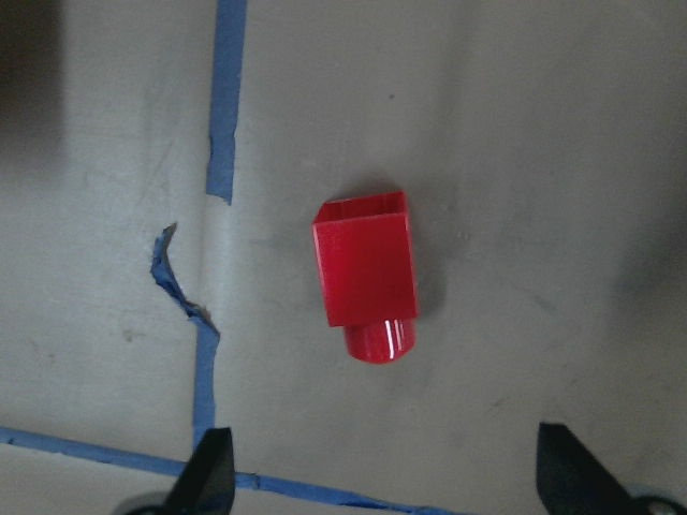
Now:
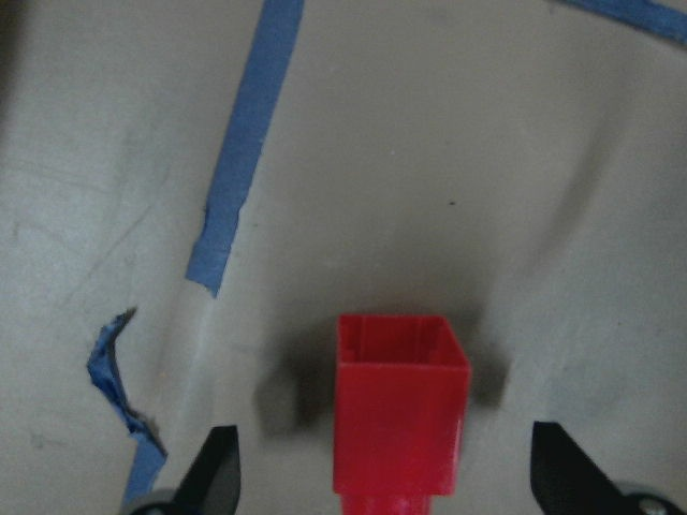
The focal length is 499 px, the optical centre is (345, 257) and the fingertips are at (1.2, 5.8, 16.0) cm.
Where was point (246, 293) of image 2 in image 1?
[251, 197]
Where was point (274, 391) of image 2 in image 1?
[288, 271]
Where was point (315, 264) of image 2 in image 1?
[296, 166]
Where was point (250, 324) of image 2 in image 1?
[259, 221]
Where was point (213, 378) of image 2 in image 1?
[241, 268]
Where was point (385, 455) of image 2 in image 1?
[362, 290]
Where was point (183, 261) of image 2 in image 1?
[202, 180]
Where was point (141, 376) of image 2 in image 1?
[189, 274]
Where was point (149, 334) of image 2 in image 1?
[189, 241]
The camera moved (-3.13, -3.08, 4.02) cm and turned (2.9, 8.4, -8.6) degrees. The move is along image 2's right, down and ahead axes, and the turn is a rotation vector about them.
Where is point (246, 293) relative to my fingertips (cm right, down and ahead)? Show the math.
Match in image 1: (251, 197)
Lens distortion: small
Corrected for the turn = (251, 197) rotated by (-2.9, -8.4, 8.6) degrees = (182, 201)
Shift in y = 201 - 293 = -92 px
Pixels from centre = 201 - 257 = -56 px
Depth = (focal length * move down - pixels from centre * move ahead) / shift = (499 * (-3.08) - (-56) * 4.02) / (-92) = (-1536.92 - (-225.12)) / (-92) = -1311.8 / (-92) = 14.3 cm
Right of the camera = (x - centre x) * depth / focal length = (246 - 345) * 14.3 / 499 = -2.8 cm
Down from the camera = (y - centre y) * depth / focal length = (293 - 257) * 14.3 / 499 = 1.0 cm
Offset = (right, down, depth) - fingertips = (-2.8, 1.0, 14.3) - (1.2, 5.8, 16.0) = (-4.0, -4.8, -1.7) cm
Between the fingers? no
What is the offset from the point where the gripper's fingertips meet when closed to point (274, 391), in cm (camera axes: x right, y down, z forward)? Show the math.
Match in image 1: (288, 271)
Lens distortion: small
Corrected for the turn = (288, 271) rotated by (-2.9, -8.4, 8.6) degrees = (209, 282)
Shift in y = 282 - 391 = -109 px
Pixels from centre = 282 - 257 = 25 px
Depth = (focal length * move down - pixels from centre * move ahead) / shift = (499 * (-3.08) - 25 * 4.02) / (-109) = (-1536.92 - 100.5) / (-109) = -1637.42 / (-109) = 15.0 cm
Right of the camera = (x - centre x) * depth / focal length = (274 - 345) * 15.0 / 499 = -2.1 cm
Down from the camera = (y - centre y) * depth / focal length = (391 - 257) * 15.0 / 499 = 4.0 cm
Offset = (right, down, depth) - fingertips = (-2.1, 4.0, 15.0) - (1.2, 5.8, 16.0) = (-3.3, -1.8, -1.0) cm
Between the fingers? no
